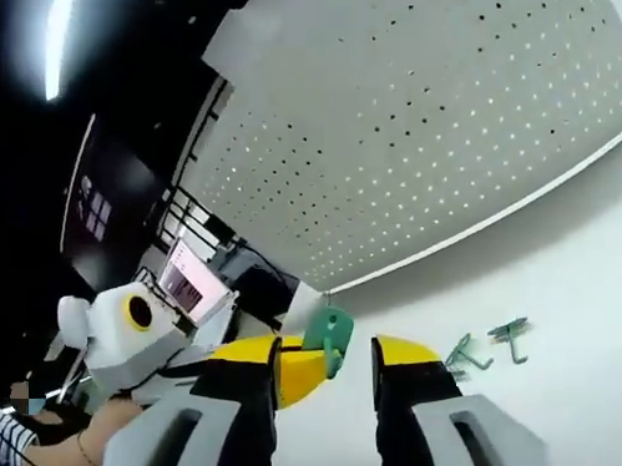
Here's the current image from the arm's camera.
The surface at (x=416, y=182) sits 0.310 m from the camera.
The estimated depth of the surface at (x=463, y=6) from the camera is 0.147 m.
The mounting plate @ (x=431, y=95) lies at roughly 0.228 m from the camera.
The distance separating the mounting plate @ (x=431, y=95) and the surface at (x=304, y=288) is roughly 0.563 m.
The estimated distance from the surface at (x=463, y=6) to the surface at (x=416, y=182) is 0.222 m.
In the real scene, the surface at (x=132, y=358) and the surface at (x=497, y=292) are separated by 0.343 m, point to point.
